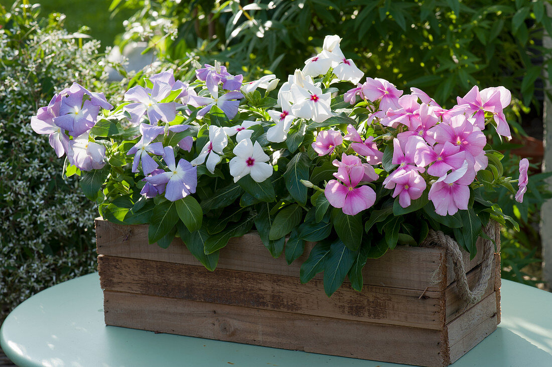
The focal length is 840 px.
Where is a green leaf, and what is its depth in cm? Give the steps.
Pixel: (337, 266)
Endpoints: (328, 296), (343, 244)
Size in pixels = √((343 - 328)² + (296 - 244)²) = 54 px
Actual size ≈ 6.7 cm
Depth = focal length × actual size / size in pixels = 840 × 6.7 / 54 = 104.2 cm
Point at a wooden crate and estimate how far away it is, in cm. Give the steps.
Pixel: (294, 305)
Endpoints: (101, 280), (499, 319)
Size in pixels = √((499 - 101)² + (319 - 280)²) = 400 px
Actual size ≈ 53.0 cm
Depth = focal length × actual size / size in pixels = 840 × 53.0 / 400 = 111.3 cm
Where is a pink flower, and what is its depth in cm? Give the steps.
Pixel: (461, 135)
Endpoints: (435, 126), (485, 144)
Size in pixels = √((485 - 435)² + (144 - 126)²) = 53 px
Actual size ≈ 6.1 cm
Depth = focal length × actual size / size in pixels = 840 × 6.1 / 53 = 96.7 cm
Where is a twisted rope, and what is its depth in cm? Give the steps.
Pixel: (459, 262)
Endpoints: (440, 230), (484, 293)
Size in pixels = √((484 - 440)² + (293 - 230)²) = 77 px
Actual size ≈ 9.6 cm
Depth = focal length × actual size / size in pixels = 840 × 9.6 / 77 = 104.7 cm
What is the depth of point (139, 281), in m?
1.190
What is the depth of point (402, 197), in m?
0.959
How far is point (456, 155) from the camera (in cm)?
94.9
